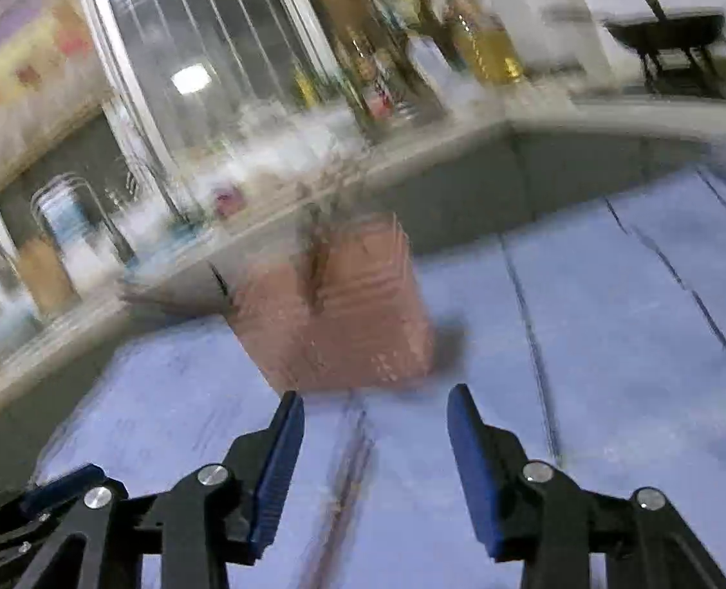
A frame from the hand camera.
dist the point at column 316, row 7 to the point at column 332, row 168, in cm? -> 80.8 centimetres.
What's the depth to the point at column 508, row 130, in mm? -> 835 millimetres.
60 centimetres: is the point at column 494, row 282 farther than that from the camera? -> Nope.
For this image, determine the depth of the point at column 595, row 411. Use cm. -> 23.2 centimetres.
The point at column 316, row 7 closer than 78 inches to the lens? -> Yep.
